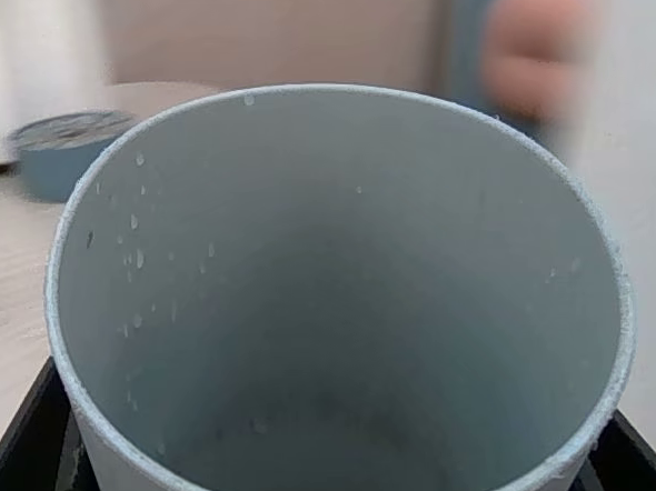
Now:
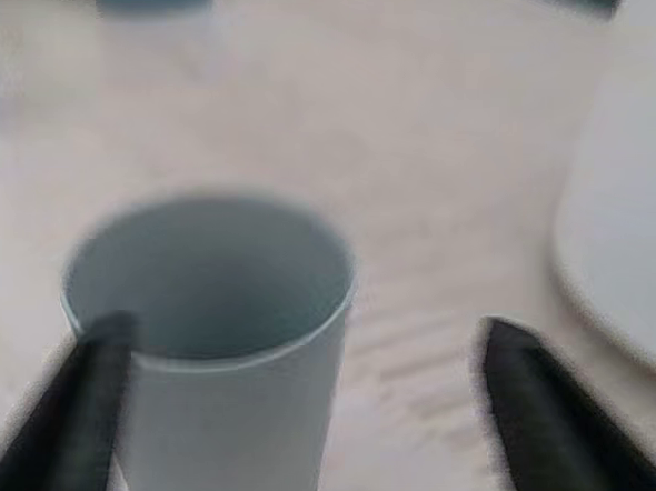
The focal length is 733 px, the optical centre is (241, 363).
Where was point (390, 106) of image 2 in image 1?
hidden
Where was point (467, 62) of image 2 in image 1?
hidden
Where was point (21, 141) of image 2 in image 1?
out of view
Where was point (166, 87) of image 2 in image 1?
hidden
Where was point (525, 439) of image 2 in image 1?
on the gripper
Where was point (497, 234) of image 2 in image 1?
hidden
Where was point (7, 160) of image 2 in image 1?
out of view
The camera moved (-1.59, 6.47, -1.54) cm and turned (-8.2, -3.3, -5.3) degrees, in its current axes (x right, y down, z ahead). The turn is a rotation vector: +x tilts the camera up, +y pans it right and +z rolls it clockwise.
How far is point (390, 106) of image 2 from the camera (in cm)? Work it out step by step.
Match in image 1: hidden, so can't triangulate
Estimated depth ≈ 53.2 cm
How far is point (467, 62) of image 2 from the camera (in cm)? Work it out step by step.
Match in image 1: hidden, so can't triangulate
Estimated depth ≈ 58.6 cm
